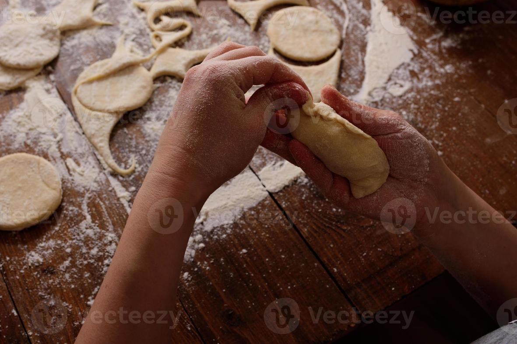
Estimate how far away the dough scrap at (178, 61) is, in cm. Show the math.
Opposite edges: (150, 72), (214, 47)
Actual size ≈ 7.7 cm
Size in the image = √((214 - 150)² + (72 - 47)²) = 69 px
Focal length ≈ 800 px
Depth = focal length × actual size / size in the image = 800 × 7.7 / 69 = 89.3 cm
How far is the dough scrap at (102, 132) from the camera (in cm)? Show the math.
Opposite edges: (73, 92), (119, 174)
Actual size ≈ 10.0 cm
Size in the image = √((119 - 73)² + (174 - 92)²) = 94 px
Depth = focal length × actual size / size in the image = 800 × 10.0 / 94 = 85.1 cm
